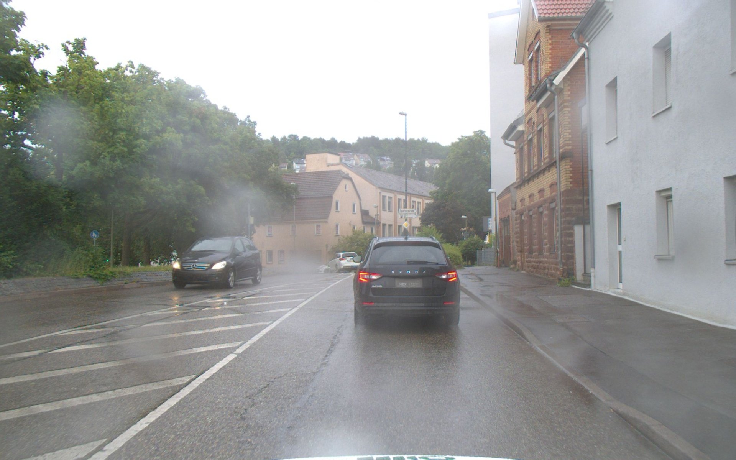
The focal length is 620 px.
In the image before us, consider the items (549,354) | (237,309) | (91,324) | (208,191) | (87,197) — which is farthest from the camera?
(208,191)

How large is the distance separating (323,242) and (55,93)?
55.3 metres

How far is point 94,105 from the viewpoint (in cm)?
1997

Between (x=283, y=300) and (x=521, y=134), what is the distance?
15.2m

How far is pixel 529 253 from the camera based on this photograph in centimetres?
2447

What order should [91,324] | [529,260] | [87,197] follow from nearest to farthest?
[91,324] < [87,197] < [529,260]

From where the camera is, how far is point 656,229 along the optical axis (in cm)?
1165

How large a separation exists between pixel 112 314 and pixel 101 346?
3.81 m

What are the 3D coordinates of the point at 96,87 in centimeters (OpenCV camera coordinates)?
(-884, -422, 1970)

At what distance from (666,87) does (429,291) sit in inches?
244

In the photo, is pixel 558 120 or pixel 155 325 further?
pixel 558 120

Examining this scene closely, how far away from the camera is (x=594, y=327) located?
9505 millimetres

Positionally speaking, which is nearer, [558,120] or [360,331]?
[360,331]

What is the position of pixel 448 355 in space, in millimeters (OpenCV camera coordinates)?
(1008, 1667, 8367)

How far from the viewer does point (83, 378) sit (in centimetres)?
676

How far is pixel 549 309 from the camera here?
11.7m

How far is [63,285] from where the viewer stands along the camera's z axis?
53.2 ft

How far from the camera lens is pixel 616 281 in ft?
45.9

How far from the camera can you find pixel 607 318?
10.3 metres

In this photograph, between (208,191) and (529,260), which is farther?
(208,191)

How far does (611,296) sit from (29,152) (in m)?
14.8

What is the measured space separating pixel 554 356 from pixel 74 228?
15.3 metres

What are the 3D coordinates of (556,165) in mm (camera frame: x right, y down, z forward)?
(5933, -1875, 20170)
